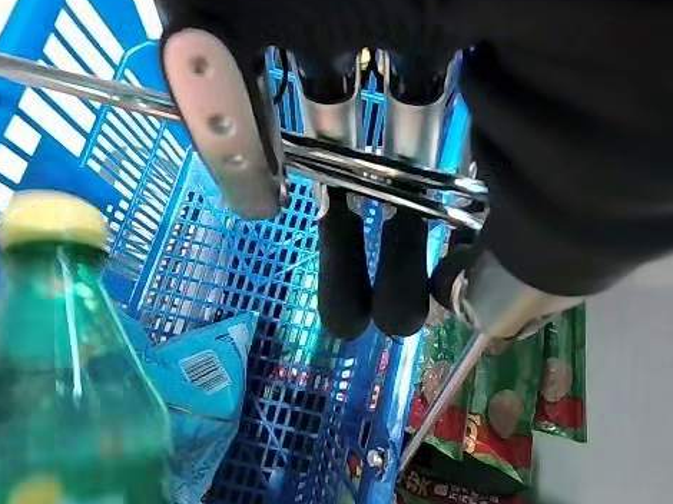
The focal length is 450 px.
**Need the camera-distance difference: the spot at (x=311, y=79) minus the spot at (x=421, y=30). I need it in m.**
Roughly 0.050 m

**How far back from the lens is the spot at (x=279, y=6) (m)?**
Roughly 0.069 m

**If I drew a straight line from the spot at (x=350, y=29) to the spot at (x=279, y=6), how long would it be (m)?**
Roughly 0.011 m

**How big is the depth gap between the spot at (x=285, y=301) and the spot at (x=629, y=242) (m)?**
Roughly 0.398 m

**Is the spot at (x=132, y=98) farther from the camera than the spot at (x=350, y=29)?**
Yes

